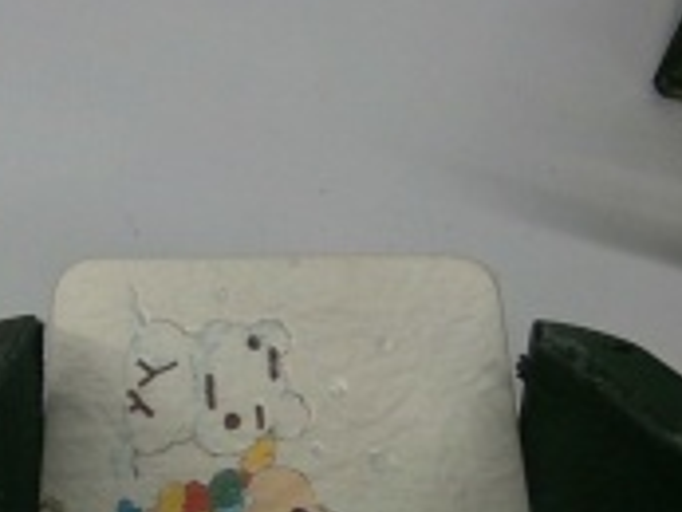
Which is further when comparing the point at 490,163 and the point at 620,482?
the point at 490,163

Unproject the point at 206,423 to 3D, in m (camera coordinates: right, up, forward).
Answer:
(-0.014, -0.018, 0.089)

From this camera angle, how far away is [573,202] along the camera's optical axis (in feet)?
0.70

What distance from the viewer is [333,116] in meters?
0.23

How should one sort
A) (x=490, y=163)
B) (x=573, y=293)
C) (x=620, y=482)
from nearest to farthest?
(x=620, y=482), (x=573, y=293), (x=490, y=163)

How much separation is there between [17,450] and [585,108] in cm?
18.6

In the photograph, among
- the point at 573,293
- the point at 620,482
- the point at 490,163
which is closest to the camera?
the point at 620,482

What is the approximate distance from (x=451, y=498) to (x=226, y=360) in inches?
1.08

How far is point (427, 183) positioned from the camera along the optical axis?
217 mm

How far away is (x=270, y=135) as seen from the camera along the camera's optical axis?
8.85 inches

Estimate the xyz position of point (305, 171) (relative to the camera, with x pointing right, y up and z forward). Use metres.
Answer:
(-0.010, 0.021, 0.218)

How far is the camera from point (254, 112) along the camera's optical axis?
0.23 metres

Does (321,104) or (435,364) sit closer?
(435,364)

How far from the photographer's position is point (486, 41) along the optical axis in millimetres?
244

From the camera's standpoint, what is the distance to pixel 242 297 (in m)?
0.10

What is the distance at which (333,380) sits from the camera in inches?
3.68

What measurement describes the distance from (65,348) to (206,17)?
0.577 feet

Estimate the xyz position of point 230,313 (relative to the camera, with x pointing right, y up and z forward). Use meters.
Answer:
(-0.012, -0.006, 0.095)

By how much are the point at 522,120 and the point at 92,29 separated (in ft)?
0.40

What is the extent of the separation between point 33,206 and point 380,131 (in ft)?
0.30

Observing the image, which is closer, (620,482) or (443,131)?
(620,482)

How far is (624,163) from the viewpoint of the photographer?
22.1 centimetres
